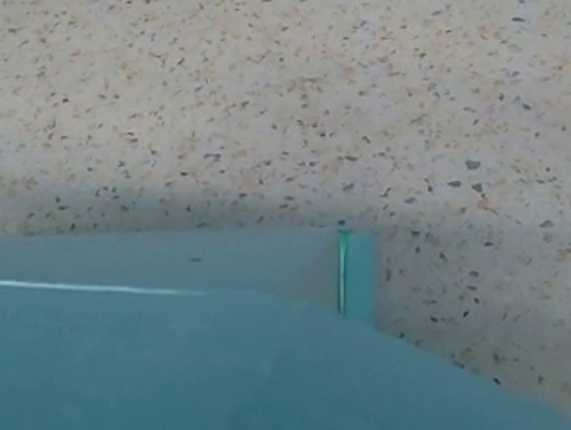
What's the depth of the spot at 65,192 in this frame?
23.7 centimetres.
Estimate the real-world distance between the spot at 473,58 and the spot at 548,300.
9.6 centimetres.
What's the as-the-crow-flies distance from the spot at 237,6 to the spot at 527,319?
17.1 centimetres.
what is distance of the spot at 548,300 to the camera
18.2 centimetres.
